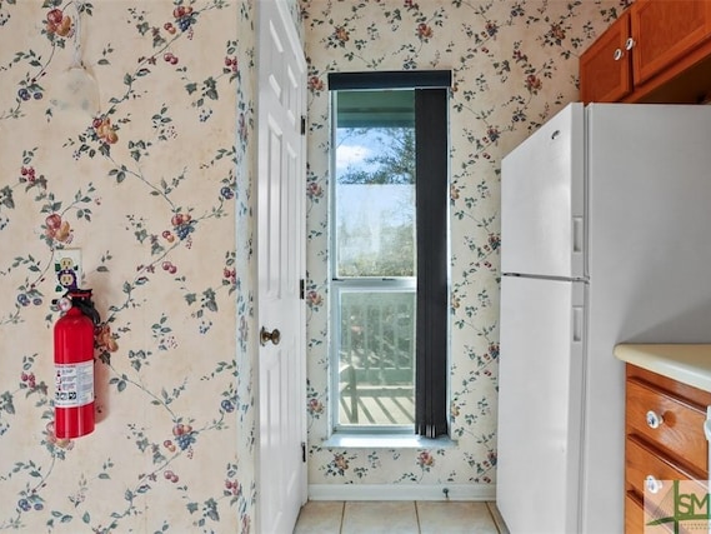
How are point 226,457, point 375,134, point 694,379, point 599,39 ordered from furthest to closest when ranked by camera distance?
point 375,134
point 599,39
point 226,457
point 694,379

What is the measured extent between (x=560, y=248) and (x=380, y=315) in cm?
110

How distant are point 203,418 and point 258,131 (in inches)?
32.4

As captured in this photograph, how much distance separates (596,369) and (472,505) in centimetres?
117

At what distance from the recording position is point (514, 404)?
1816mm

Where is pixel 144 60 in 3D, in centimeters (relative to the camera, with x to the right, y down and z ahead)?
(-56, -55, 124)

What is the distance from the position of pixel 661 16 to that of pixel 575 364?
1.21 metres

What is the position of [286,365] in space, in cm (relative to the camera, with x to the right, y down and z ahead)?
(-27, 39, 181)

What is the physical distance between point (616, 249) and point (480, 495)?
4.75ft

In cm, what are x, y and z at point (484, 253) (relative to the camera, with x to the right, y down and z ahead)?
(62, -7, 219)

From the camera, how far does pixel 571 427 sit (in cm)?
134

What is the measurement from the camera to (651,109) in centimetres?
129

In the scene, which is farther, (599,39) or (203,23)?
(599,39)

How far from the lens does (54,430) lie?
4.20 feet

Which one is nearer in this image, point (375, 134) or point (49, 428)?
point (49, 428)

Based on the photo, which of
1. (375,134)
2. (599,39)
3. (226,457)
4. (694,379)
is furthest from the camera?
(375,134)

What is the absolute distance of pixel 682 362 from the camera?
108cm

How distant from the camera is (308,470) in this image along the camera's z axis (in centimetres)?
223

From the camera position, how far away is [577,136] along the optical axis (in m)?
1.32

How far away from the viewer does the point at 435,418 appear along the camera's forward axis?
2.25m

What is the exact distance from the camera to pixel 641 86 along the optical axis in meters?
1.64

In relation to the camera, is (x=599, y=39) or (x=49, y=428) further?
(x=599, y=39)

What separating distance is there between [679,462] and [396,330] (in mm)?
1384
